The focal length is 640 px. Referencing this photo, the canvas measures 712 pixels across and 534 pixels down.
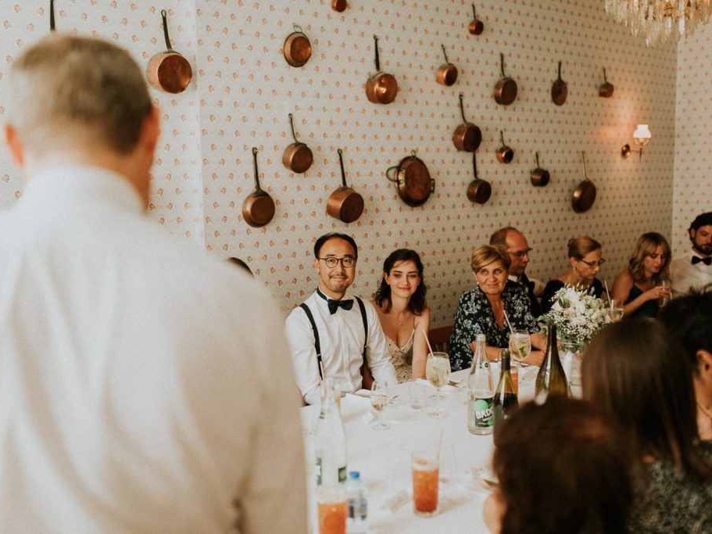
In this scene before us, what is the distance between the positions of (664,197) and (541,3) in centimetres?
249

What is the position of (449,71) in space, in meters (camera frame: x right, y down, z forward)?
(0.63, -1.32, 4.30)

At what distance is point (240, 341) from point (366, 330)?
2747mm

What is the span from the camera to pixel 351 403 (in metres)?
2.52

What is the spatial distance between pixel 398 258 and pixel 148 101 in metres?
2.88

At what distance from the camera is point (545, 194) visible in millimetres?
5190

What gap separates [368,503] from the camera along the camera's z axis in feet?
5.60

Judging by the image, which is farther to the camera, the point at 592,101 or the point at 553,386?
the point at 592,101

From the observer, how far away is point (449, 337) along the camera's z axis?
4.49 meters

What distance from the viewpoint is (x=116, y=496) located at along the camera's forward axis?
2.59 feet

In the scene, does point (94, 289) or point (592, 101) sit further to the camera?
point (592, 101)

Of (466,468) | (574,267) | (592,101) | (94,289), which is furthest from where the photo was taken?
(592,101)

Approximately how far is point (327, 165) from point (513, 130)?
1749mm

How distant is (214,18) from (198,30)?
12cm

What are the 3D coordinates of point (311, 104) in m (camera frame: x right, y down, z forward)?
(-0.26, -0.96, 3.74)

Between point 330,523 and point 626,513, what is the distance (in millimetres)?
726

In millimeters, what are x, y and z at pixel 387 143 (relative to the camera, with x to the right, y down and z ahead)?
(201, -795, 4109)

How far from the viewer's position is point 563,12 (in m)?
5.16

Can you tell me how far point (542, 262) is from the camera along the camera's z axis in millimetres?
5261

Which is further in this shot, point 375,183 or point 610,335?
point 375,183

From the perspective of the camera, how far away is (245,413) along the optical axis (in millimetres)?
842

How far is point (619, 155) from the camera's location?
5.80 meters

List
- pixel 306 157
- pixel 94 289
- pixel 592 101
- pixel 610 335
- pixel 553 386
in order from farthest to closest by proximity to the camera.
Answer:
pixel 592 101
pixel 306 157
pixel 553 386
pixel 610 335
pixel 94 289
